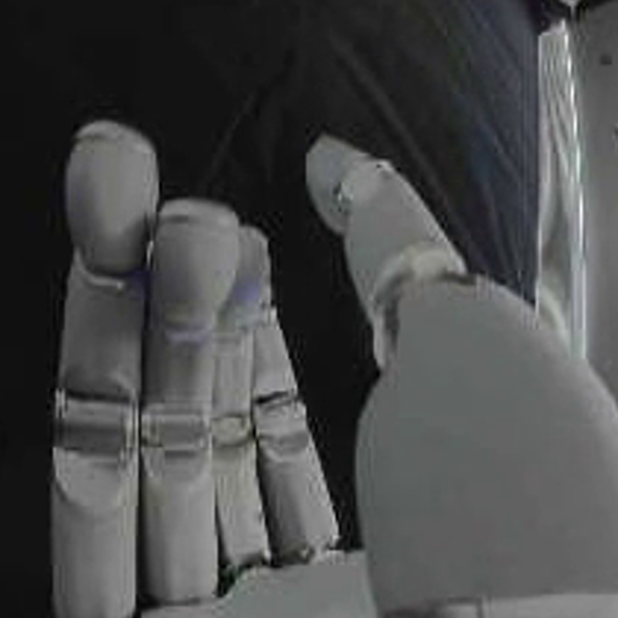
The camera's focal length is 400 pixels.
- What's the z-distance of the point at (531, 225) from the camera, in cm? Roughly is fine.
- Around 166 cm.
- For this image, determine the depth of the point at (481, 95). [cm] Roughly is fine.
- The point at (481, 95) sits about 141 cm away.
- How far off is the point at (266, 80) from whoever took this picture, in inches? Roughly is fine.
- 28 in, roughly.
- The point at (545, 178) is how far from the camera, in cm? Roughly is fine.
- Close to 182 cm.
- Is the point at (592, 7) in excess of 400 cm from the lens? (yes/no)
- no
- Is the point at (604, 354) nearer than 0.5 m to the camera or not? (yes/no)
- no
